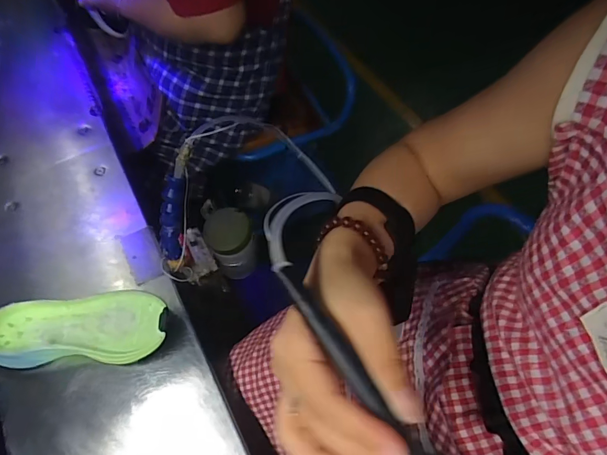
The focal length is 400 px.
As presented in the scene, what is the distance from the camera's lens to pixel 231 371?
0.57 metres

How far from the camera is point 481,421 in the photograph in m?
0.33

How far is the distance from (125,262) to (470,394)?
1.523ft

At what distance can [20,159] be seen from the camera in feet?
2.25

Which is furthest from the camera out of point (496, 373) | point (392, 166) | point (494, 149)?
point (392, 166)

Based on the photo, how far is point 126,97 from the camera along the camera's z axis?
3.229 ft

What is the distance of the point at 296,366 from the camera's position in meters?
0.20

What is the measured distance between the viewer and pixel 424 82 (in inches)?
47.80

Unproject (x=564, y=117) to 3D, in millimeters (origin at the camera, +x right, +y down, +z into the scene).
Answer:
(145, -61, 232)

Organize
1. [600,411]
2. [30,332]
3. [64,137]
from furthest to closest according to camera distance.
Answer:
[64,137]
[30,332]
[600,411]

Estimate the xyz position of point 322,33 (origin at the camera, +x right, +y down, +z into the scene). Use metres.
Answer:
(0.043, -0.448, 0.934)

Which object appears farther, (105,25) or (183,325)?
(105,25)

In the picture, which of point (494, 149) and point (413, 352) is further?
point (413, 352)

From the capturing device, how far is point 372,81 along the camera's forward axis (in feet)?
3.77

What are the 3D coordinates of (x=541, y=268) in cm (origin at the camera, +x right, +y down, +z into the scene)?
(15.0, 2.6, 26.3)

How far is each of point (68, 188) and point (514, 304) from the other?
25.86 inches

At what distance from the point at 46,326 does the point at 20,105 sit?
56.1cm

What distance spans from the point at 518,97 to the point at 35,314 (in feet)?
1.87

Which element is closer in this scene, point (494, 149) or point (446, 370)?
point (494, 149)

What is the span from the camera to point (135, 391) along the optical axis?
0.48 meters

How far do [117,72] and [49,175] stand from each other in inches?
18.89

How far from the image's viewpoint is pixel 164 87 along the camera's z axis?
823 millimetres

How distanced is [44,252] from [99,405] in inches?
9.69
